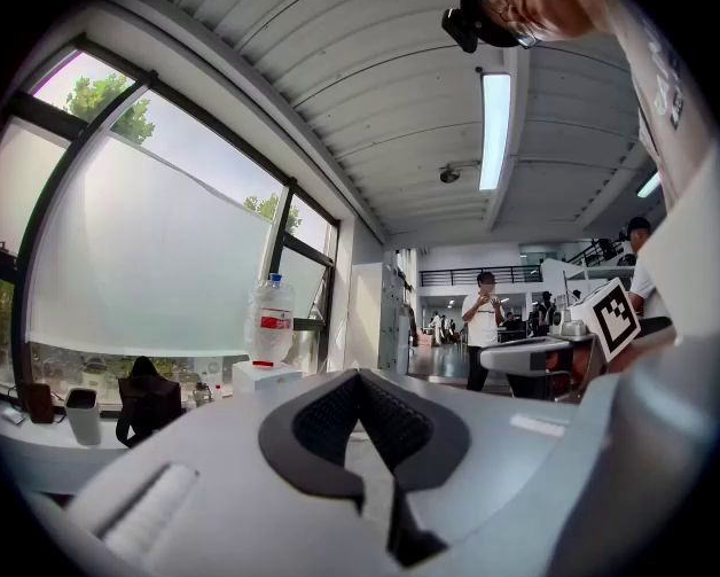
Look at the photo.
I'm wondering how far point (358, 239) is from point (386, 333). Use m. Just the number.
1.34
With point (386, 333) as zero, what's the depth of point (358, 239), in m? Just the number.
0.40
Now find how far point (479, 166) is from point (494, 270). Use m. Just the number.
6.86
how far apart point (224, 226) and point (295, 131)
Use m. Just the number.
1.03
Camera-wise, point (408, 134) or point (494, 270), which is closer?
point (408, 134)
